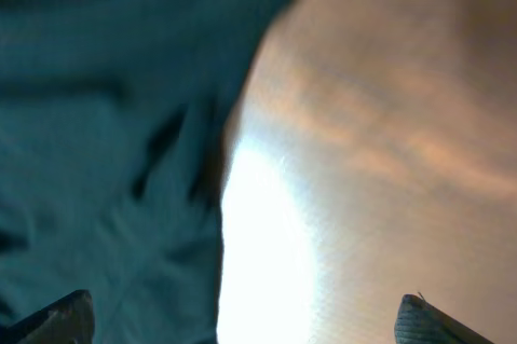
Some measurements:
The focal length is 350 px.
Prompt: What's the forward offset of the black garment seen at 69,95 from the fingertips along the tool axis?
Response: ~138mm

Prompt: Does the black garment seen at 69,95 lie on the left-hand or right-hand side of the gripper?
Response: left

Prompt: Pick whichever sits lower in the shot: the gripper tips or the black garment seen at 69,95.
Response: the gripper tips

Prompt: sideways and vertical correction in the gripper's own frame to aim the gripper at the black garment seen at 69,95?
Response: left by 104mm, up by 38mm

